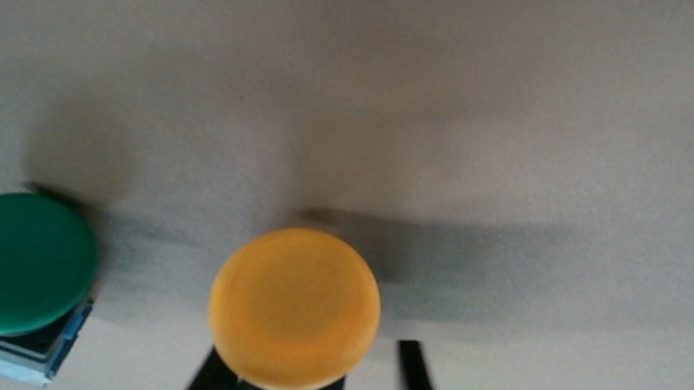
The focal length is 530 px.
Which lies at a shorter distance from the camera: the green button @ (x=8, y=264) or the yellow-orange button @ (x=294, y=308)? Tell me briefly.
The yellow-orange button, I think.

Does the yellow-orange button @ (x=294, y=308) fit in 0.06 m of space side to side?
Yes.

